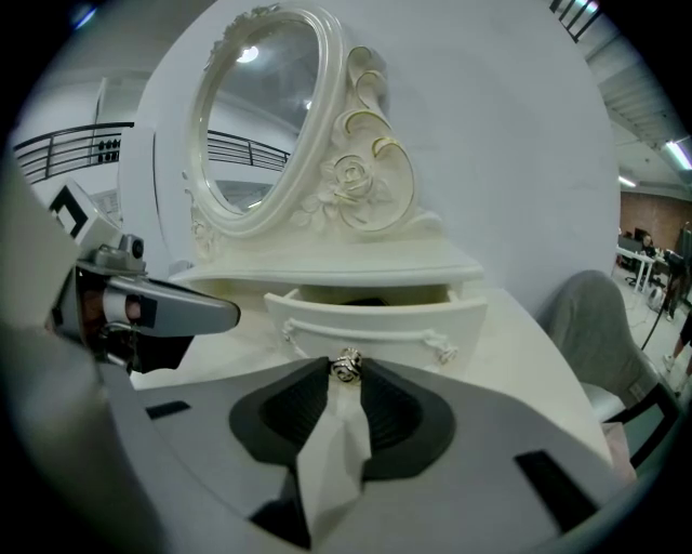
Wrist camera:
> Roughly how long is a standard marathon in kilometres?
About 42 kilometres
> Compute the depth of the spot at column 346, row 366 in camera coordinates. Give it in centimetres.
10.2 centimetres.
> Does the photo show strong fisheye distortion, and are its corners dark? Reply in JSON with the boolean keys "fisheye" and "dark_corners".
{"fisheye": true, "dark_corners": true}
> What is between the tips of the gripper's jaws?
A shiny, ornate metallic object with a pale, faceted part below it
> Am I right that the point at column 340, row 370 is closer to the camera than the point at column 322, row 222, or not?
Yes.
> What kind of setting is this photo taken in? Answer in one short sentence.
It is an indoor space with pale walls, with a cream dressing table in front of the camera.
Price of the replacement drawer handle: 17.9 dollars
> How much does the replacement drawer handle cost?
17.9 dollars
